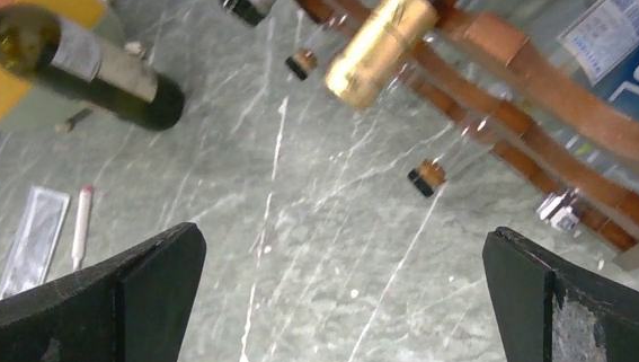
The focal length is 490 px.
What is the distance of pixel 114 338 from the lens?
0.10 m

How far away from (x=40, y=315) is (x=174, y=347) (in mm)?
56

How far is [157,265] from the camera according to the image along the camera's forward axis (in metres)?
0.12

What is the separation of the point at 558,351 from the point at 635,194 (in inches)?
9.01

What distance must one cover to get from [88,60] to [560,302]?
529mm

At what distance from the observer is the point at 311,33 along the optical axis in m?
0.58

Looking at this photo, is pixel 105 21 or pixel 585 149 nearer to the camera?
pixel 585 149

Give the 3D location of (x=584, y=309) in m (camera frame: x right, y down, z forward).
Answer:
(0.045, 0.022, 0.080)

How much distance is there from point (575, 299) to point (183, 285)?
10.1 centimetres

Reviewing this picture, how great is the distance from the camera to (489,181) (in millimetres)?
452

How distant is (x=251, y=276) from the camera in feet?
1.78

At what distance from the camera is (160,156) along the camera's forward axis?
639mm

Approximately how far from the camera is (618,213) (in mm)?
280

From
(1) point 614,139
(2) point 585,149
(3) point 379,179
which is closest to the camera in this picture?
(1) point 614,139

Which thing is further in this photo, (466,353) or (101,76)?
(101,76)

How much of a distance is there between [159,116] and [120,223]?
0.485 feet

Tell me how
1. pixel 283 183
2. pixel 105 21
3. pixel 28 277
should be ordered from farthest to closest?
pixel 28 277, pixel 105 21, pixel 283 183

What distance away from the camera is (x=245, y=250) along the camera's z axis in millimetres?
554

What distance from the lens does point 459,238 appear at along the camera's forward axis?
45.3 cm

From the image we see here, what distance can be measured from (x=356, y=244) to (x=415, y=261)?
0.208ft

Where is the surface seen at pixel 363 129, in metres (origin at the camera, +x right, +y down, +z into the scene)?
(0.048, -0.056, 0.522)

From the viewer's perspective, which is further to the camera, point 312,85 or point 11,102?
point 11,102

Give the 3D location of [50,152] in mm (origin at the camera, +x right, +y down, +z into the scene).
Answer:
(-385, -41, 734)
